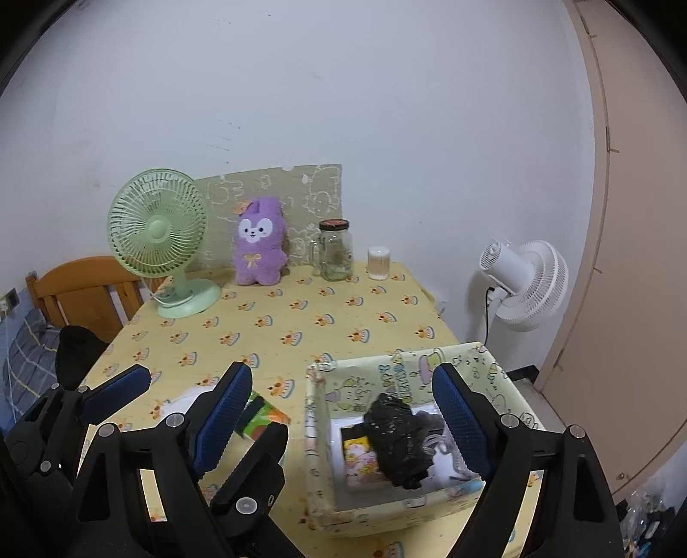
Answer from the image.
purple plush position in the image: (259, 246)
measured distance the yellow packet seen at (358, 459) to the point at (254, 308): 40 cm.
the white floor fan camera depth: 62 cm.
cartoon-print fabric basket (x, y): (403, 364)
